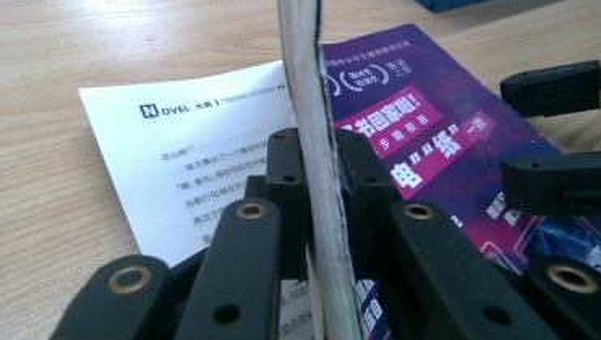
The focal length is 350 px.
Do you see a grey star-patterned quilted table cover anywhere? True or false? False.
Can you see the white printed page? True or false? True.
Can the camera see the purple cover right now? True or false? True.
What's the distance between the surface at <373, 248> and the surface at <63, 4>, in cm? 19.5 cm.
